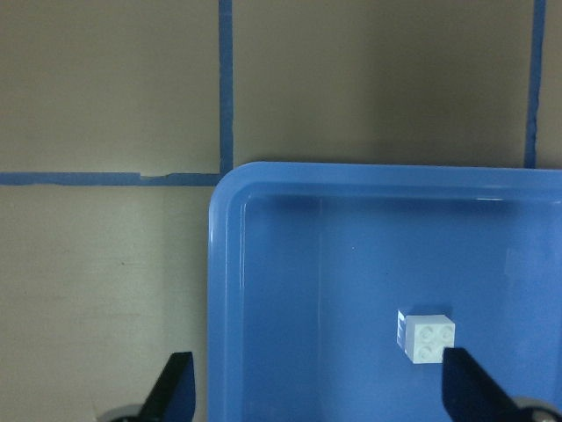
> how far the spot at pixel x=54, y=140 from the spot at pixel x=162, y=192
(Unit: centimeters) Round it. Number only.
9
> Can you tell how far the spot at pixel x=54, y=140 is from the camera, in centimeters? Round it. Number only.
30
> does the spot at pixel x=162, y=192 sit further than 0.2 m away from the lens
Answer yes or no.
Yes.
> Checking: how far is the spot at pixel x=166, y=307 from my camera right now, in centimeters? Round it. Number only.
32
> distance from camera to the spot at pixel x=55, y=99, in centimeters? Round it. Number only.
29
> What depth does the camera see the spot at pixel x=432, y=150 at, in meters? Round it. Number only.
0.32
